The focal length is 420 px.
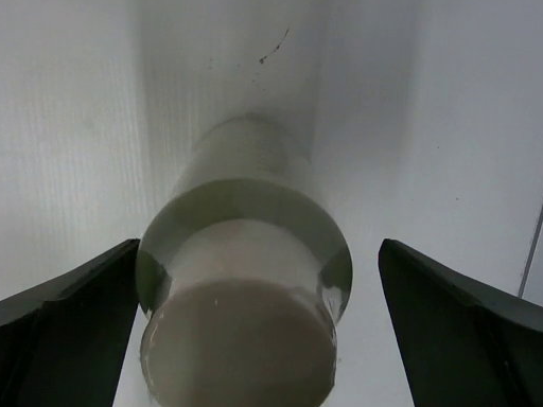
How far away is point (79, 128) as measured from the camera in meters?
0.224

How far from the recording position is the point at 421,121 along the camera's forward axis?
23.2cm

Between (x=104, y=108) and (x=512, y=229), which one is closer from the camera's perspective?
(x=104, y=108)

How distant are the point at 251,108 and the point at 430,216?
0.126m

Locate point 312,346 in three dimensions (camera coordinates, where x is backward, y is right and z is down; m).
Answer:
(-0.093, 0.009, 0.032)

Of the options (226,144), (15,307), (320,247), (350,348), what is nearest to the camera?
(15,307)

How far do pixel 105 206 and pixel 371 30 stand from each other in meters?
0.177

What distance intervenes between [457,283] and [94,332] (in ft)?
0.302

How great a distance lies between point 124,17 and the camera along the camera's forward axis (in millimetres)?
205

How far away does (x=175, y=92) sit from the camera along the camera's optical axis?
0.220 meters

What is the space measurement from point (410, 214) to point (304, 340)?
0.586ft

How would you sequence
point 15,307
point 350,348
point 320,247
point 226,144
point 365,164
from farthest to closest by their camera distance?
point 350,348
point 365,164
point 226,144
point 320,247
point 15,307

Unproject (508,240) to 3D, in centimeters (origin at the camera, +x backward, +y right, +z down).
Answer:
(-26.2, 14.9, 2.3)

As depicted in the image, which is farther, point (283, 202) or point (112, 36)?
point (112, 36)

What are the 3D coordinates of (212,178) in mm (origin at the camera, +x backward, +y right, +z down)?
(-124, -18, -7)

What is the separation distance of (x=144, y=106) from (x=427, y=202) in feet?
0.566

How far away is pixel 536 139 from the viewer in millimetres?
239

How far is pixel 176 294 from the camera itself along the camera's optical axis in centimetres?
9.1

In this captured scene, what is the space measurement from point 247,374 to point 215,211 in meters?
0.044

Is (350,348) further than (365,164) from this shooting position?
Yes

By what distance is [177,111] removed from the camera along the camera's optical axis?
0.733 ft

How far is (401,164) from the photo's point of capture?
0.241m

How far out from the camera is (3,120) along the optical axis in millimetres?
220
